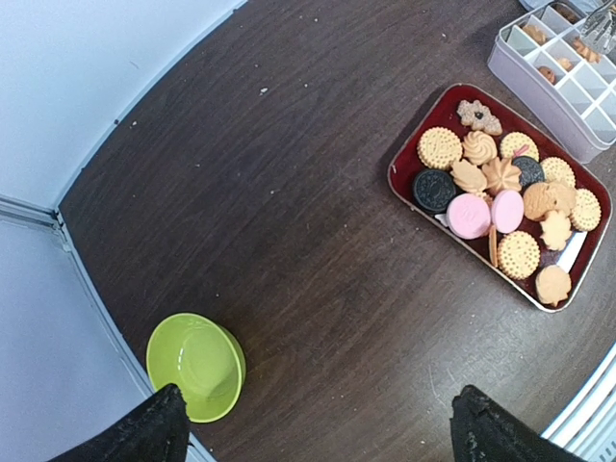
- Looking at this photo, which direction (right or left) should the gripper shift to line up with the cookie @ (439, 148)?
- Right.
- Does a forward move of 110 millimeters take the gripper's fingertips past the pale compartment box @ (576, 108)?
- Nope.
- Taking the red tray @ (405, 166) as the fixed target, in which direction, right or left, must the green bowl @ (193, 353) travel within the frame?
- Right.
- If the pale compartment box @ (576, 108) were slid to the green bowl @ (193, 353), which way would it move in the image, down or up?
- Down.
